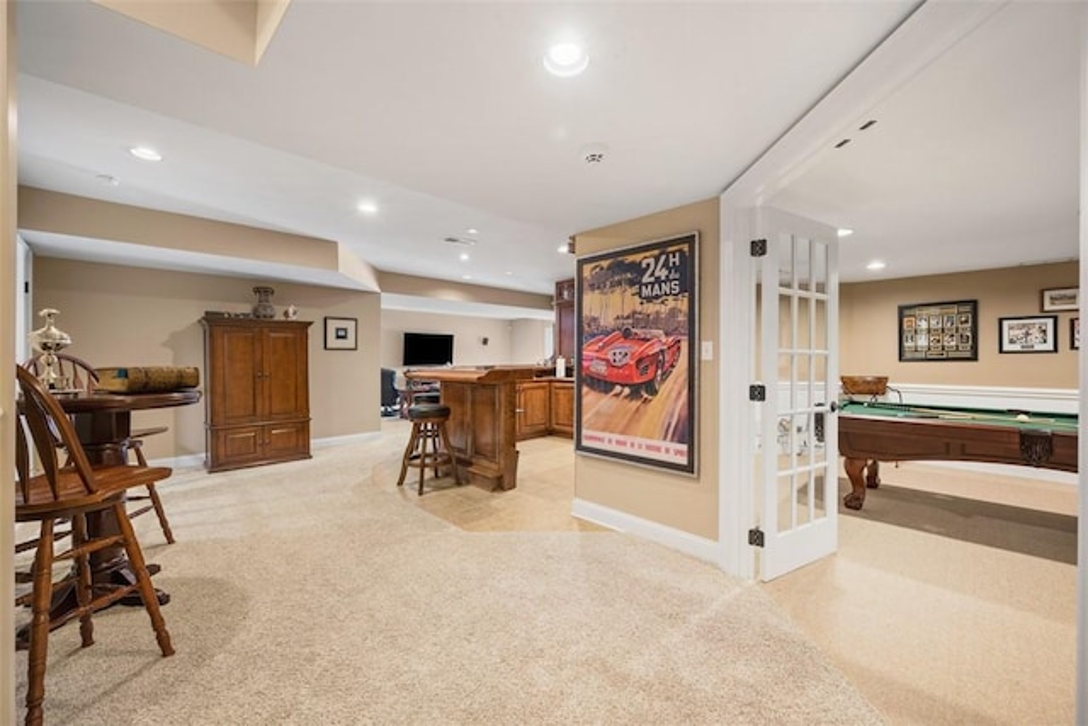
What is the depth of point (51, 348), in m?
2.006
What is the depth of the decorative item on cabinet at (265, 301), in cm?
494.5
